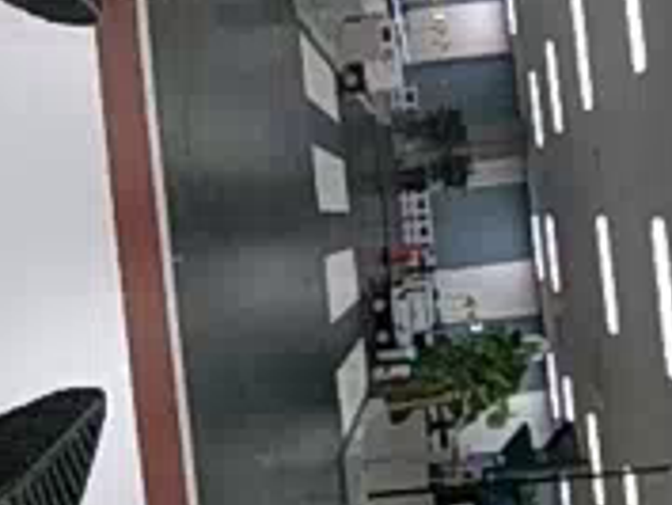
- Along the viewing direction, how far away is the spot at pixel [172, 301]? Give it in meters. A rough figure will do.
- approx. 3.21 meters
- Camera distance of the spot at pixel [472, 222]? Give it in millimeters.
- approx. 9770 millimeters
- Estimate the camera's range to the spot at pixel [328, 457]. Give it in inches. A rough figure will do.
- approx. 237 inches
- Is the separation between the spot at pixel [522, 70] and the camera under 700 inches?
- yes
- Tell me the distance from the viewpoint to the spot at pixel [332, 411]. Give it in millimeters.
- approx. 6346 millimeters
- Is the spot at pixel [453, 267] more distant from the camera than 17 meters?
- no
